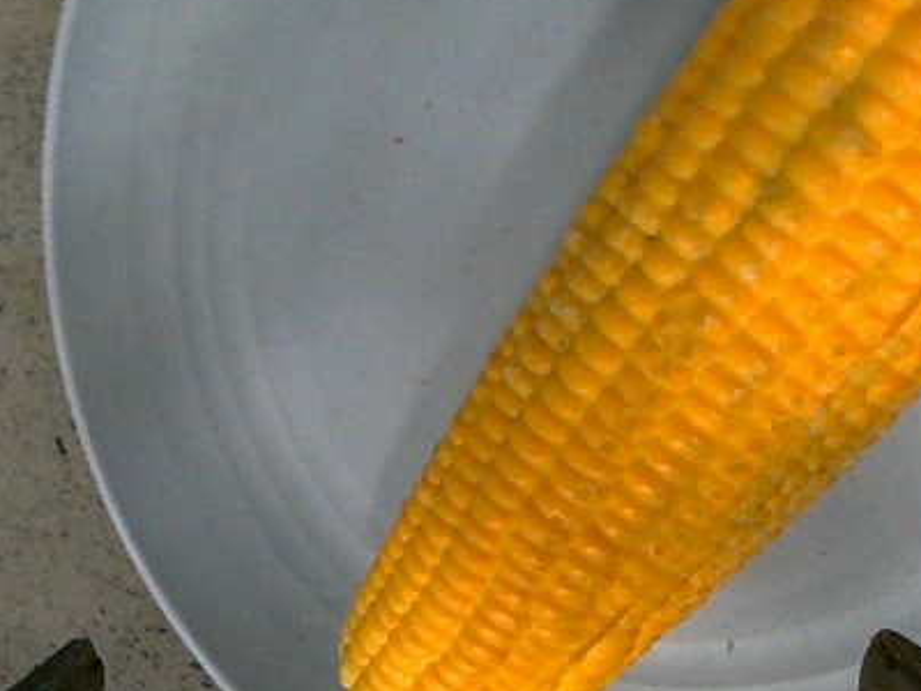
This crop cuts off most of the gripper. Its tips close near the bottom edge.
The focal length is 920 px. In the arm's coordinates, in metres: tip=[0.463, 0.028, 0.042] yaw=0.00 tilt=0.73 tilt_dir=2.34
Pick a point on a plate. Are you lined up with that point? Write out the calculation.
Plate: pixel (339, 111)
Where the gripper would land, going straight down: (574, 617)
Gap right in the image ~ -0.059 m
Gap up in the image ~ 0.086 m
Image right, in the arm's axes = (cos(yaw), sin(yaw)) = (cos(0.00), sin(0.00)) = (1.000, 0.000)
Image up, in the arm's axes = (-sin(yaw), cos(yaw)) = (0.000, 1.000)
Move = gap right * image right + gap up * image up = -0.059 * (1.000, 0.000) + 0.086 * (0.000, 1.000) = (-0.059, 0.086) m
Target = tip + move = (0.463, 0.028) + (-0.059, 0.086) = (0.404, 0.114) m
Length of the move = sqrt((-0.059)**2 + 0.086**2) = 0.104 m
Lined up (within 0.02 m)? 0.104 >= 0.02, so no
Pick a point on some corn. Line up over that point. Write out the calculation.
Corn: pixel (901, 116)
Where the gripper would land, going straight down: (574, 617)
Gap right in the image ~ 0.038 m
Gap up in the image ~ 0.059 m
Image right, in the arm's axes = (cos(yaw), sin(yaw)) = (cos(0.00), sin(0.00)) = (1.000, 0.000)
Image up, in the arm's axes = (-sin(yaw), cos(yaw)) = (0.000, 1.000)
Move = gap right * image right + gap up * image up = 0.038 * (1.000, 0.000) + 0.059 * (0.000, 1.000) = (0.038, 0.059) m
Target = tip + move = (0.463, 0.028) + (0.038, 0.059) = (0.501, 0.087) m
Length of the move = sqrt(0.038**2 + 0.059**2) = 0.070 m
Lined up before moving (within 0.02 m)? 0.070 >= 0.02, so no
